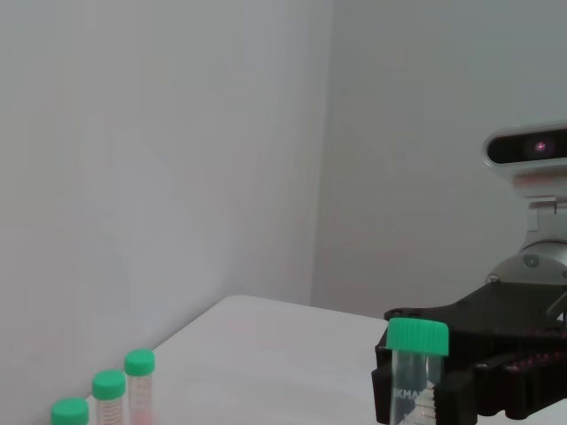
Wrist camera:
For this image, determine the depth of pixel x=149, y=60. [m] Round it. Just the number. 0.54
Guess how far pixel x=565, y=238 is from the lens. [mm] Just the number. 222
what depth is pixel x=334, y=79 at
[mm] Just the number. 938
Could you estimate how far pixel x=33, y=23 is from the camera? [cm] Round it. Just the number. 41
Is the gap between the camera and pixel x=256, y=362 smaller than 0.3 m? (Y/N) N
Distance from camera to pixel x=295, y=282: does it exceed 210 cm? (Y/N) N
